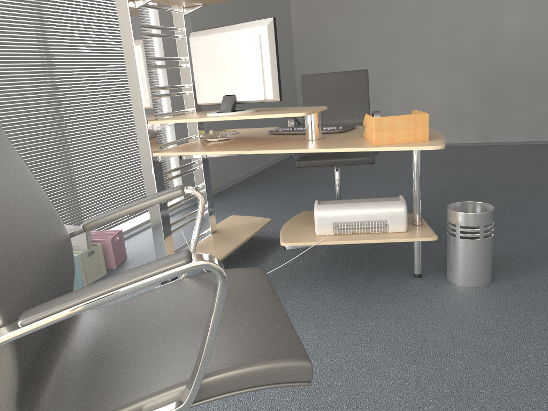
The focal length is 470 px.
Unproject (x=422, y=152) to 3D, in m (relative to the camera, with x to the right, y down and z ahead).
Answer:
(1.83, -0.65, 5.85)

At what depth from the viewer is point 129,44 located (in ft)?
7.45

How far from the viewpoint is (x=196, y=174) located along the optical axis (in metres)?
2.89

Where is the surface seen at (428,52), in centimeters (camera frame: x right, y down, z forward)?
(194, -192, 595)

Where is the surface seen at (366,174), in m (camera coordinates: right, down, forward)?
(0.96, -0.32, 4.90)

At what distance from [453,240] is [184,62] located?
68.6 inches

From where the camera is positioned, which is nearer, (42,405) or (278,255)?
(42,405)

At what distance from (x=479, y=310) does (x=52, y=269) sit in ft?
5.72

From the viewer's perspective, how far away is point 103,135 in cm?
337

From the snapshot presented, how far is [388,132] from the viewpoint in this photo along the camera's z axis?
6.52 feet

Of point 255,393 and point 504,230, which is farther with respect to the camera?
point 504,230

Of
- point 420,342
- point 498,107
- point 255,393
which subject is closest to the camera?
point 255,393

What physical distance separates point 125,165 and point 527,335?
286cm

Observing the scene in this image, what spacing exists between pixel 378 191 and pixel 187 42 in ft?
7.26

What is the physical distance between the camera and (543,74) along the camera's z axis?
5.55 m

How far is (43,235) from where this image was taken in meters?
1.03

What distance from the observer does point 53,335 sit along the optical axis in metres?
1.02

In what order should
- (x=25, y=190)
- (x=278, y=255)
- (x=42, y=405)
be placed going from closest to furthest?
(x=42, y=405)
(x=25, y=190)
(x=278, y=255)

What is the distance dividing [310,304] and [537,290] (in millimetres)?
1040

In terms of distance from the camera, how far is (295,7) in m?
6.43

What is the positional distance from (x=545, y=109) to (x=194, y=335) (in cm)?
593

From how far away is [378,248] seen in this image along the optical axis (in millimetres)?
2867

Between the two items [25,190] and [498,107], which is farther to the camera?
[498,107]
